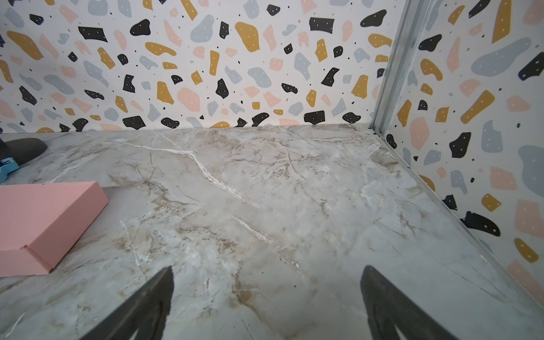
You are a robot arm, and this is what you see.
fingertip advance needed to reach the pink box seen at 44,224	10.7 centimeters
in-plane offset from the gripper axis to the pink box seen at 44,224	left by 25.1 centimeters, then down by 6.3 centimeters
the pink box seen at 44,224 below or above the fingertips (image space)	above
